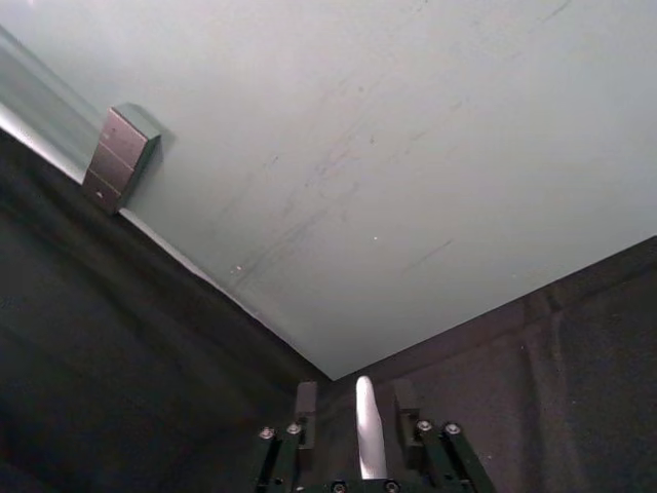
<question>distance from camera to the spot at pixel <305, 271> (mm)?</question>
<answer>882 millimeters</answer>
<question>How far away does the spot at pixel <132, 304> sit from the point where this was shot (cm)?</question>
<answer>92.1 centimeters</answer>
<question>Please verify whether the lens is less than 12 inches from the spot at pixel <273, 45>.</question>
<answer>no</answer>
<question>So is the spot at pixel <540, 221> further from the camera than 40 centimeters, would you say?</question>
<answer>yes</answer>
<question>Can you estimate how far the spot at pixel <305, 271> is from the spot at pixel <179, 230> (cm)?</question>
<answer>31.5 centimeters</answer>
